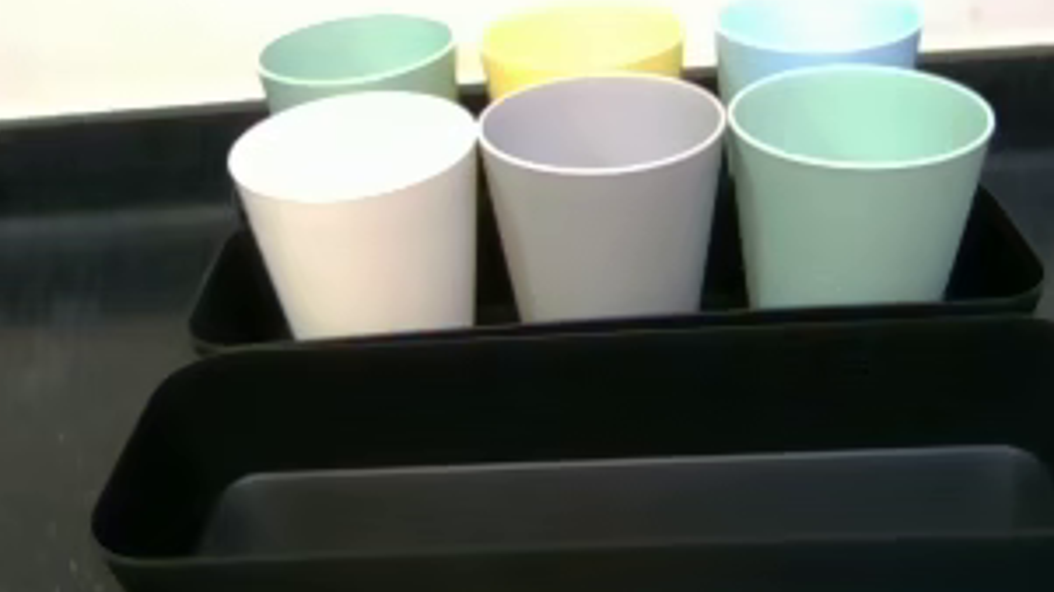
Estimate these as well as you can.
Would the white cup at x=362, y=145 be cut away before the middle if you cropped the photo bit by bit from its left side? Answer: Yes
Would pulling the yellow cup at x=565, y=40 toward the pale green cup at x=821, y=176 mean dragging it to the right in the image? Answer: Yes
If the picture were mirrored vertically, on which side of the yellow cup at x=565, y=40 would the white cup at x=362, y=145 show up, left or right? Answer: Left
